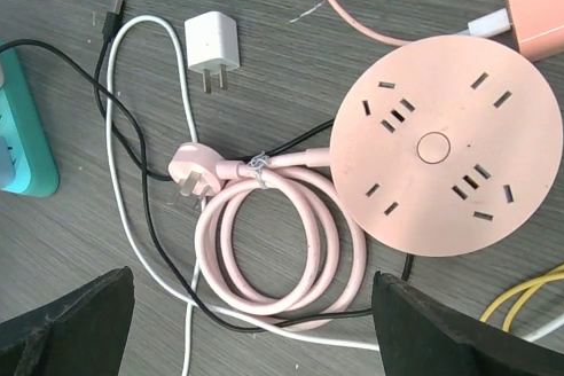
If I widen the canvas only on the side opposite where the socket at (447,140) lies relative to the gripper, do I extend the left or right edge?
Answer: left
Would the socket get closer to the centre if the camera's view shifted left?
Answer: no
